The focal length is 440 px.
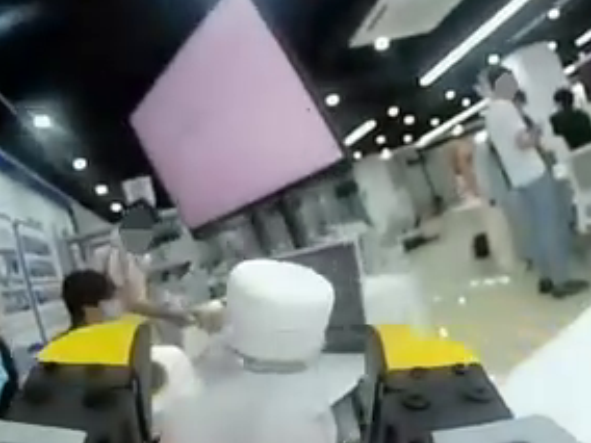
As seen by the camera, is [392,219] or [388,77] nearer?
[388,77]

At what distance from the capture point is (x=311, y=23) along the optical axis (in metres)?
3.41

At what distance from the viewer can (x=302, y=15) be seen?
3263mm

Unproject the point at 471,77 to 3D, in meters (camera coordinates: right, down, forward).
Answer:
(2.305, -1.743, 5.157)

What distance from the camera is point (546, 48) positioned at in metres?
5.06

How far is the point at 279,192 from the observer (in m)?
0.81

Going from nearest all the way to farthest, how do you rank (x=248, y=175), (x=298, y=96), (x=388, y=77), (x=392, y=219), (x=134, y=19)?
(x=298, y=96) → (x=248, y=175) → (x=134, y=19) → (x=388, y=77) → (x=392, y=219)

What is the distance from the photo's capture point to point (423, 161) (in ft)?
17.48

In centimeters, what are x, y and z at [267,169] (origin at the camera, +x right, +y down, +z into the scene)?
(-5.1, -9.5, 80.4)

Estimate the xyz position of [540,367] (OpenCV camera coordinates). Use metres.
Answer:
(0.479, 0.308, 0.745)

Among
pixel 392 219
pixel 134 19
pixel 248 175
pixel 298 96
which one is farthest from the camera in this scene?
pixel 392 219

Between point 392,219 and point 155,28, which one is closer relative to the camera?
point 155,28

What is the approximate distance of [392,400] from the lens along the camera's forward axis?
0.09 m

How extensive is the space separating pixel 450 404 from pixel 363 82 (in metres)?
5.24

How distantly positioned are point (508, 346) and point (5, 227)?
12.126 ft

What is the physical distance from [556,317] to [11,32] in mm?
4013

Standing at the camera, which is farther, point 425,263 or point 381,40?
point 425,263

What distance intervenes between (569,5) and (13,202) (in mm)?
6601

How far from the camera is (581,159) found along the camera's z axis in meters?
2.42

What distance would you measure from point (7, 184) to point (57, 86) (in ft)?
3.33

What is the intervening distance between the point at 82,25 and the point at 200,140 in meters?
2.17

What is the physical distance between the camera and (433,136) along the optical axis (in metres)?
5.31

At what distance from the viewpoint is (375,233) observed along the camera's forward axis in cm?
553.5
